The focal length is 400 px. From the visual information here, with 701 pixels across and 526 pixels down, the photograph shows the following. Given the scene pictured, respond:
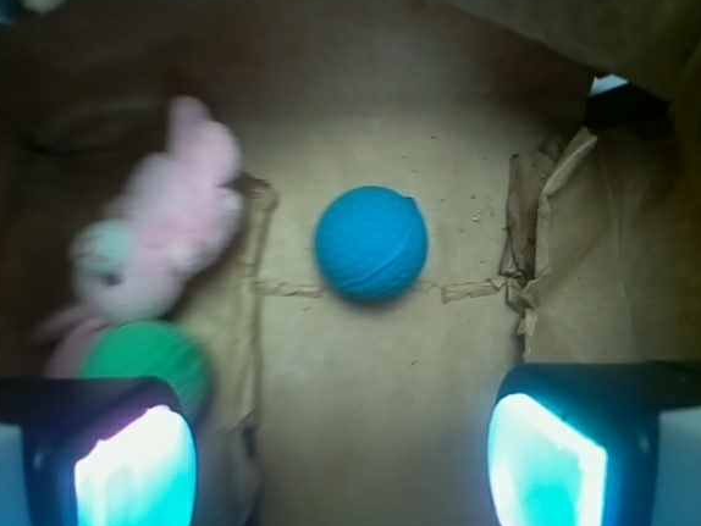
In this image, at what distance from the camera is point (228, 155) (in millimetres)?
134

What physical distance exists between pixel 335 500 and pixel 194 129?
14.3 cm

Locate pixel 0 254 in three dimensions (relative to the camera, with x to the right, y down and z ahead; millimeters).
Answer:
(-134, -3, 138)

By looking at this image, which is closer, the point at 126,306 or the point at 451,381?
the point at 126,306

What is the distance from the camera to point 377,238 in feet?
0.43

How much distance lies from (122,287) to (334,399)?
8.5cm

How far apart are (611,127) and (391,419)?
148mm

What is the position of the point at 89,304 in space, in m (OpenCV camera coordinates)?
(-0.089, 0.014, 0.130)

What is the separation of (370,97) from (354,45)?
0.03 m

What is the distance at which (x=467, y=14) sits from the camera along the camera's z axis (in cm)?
13.9

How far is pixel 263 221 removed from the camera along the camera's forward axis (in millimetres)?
161

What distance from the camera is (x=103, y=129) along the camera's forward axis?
0.510 feet

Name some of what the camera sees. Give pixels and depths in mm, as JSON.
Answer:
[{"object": "pink plush", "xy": [160, 233], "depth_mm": 128}, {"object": "blue-teal ball", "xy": [371, 242], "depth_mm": 130}, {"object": "green ball", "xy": [148, 359], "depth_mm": 119}]

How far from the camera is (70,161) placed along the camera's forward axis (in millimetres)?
158

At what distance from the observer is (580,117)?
17.3 centimetres

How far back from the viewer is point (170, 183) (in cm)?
13.1

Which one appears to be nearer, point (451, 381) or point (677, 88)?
point (677, 88)

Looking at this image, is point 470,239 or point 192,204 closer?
point 192,204
